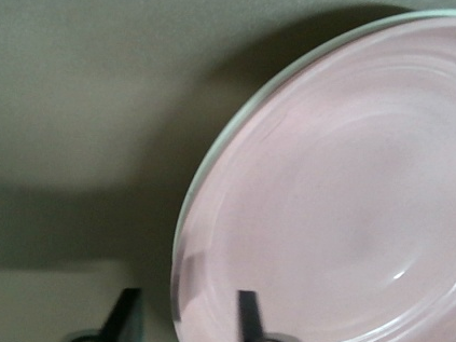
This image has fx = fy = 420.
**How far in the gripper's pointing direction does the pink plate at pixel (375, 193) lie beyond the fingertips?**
2.7 cm in the pointing direction.

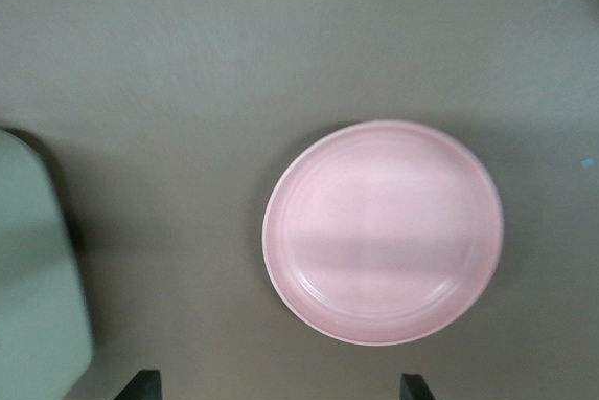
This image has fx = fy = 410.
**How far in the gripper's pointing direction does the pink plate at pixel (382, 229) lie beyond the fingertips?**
20.2 cm in the pointing direction.

